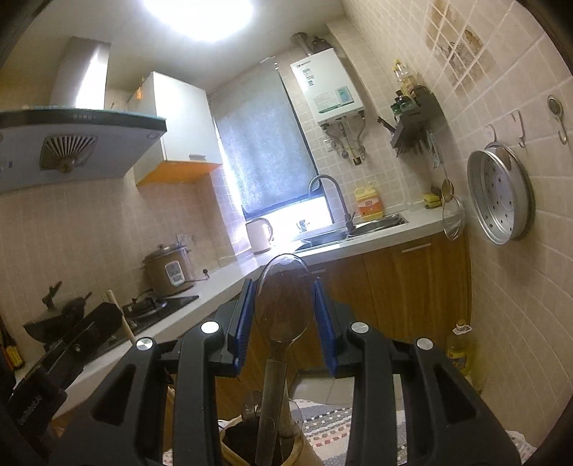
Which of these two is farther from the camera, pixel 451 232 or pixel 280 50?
pixel 280 50

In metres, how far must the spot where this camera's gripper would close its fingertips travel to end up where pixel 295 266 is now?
0.020

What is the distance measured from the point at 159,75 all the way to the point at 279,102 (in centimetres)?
91.5

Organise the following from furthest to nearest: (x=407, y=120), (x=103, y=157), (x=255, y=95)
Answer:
(x=255, y=95) > (x=103, y=157) > (x=407, y=120)

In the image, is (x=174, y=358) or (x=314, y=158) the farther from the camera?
(x=314, y=158)

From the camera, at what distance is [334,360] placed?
0.066 m

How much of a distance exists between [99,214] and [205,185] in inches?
32.76

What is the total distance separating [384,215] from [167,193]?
57.40 inches

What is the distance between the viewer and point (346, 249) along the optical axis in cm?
93.7

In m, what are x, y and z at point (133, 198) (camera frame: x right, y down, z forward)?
(-0.915, -0.209, 1.096)

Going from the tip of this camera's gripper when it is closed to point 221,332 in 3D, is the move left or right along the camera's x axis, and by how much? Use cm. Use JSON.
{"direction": "left", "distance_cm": 2.5}

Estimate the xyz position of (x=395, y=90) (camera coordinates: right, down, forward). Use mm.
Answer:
(683, -885, 1032)

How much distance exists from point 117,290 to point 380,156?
1.745 metres

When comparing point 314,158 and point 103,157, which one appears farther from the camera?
point 314,158

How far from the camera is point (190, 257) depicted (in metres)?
1.406

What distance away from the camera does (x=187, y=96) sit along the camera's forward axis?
1.216 m

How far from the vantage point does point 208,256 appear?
5.140 feet

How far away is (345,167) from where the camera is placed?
4.621 feet

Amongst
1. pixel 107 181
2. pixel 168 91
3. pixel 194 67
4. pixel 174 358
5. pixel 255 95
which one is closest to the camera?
pixel 174 358

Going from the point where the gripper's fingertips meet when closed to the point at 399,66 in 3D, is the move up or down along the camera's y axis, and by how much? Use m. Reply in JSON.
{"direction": "up", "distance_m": 0.788}

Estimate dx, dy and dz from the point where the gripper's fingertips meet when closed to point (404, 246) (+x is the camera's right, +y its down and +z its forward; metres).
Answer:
(0.505, 0.020, 0.709)

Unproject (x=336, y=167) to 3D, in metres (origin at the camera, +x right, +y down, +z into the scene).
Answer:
(0.345, -0.445, 1.434)

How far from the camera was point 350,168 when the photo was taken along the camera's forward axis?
4.580 ft

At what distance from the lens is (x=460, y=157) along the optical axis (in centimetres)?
59.6

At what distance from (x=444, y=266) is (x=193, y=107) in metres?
1.751

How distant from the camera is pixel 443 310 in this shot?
2.665 ft

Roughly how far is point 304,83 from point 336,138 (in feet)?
1.477
